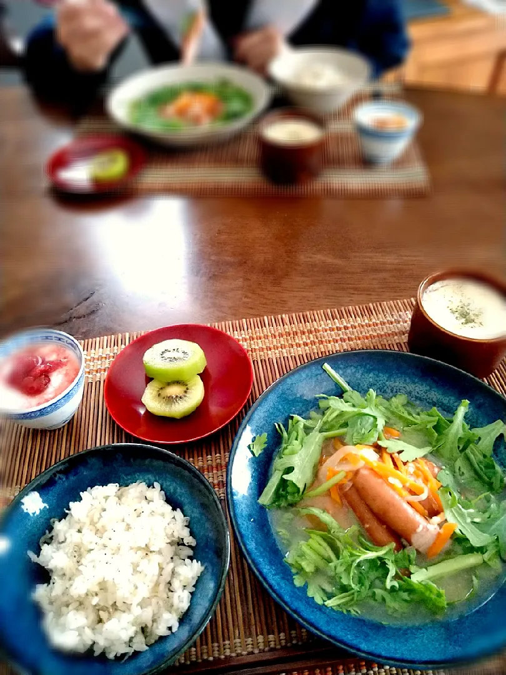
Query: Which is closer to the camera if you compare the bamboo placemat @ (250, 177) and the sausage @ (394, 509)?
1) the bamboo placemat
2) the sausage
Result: 2
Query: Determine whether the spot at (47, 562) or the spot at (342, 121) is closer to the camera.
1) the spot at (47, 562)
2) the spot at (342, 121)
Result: 1
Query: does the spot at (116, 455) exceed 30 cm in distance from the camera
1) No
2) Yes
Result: 2
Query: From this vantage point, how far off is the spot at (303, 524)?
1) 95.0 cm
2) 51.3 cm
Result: 2
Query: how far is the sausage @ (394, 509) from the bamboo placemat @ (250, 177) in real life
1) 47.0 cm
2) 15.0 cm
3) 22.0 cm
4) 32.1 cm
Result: 1
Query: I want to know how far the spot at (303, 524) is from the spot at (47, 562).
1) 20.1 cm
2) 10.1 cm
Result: 1
